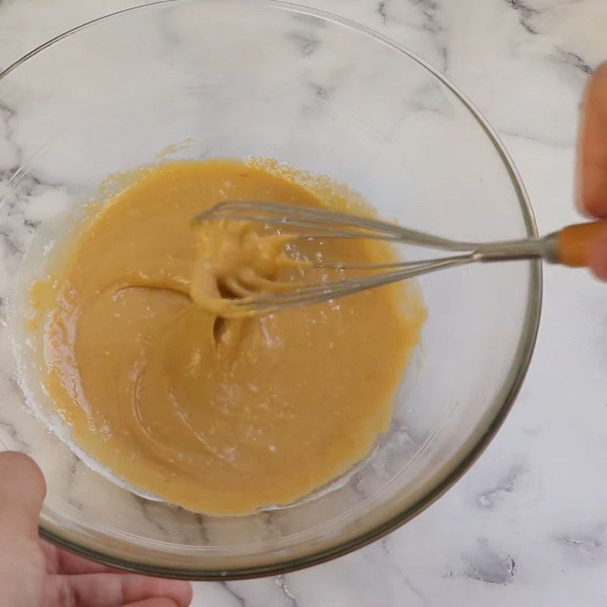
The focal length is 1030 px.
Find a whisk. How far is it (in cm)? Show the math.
Pixel: (385, 231)
Endpoints: (193, 218), (588, 249)
Span in the image = √((588 − 193)² + (249 − 218)²) = 396 px
True span ≈ 16.5 cm
Distance from the camera = focal length × true span ÷ span in the image = 1030 × 16.5 ÷ 396 = 42.9 cm
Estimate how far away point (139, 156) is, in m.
0.536
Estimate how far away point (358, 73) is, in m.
0.511
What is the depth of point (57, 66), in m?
0.503
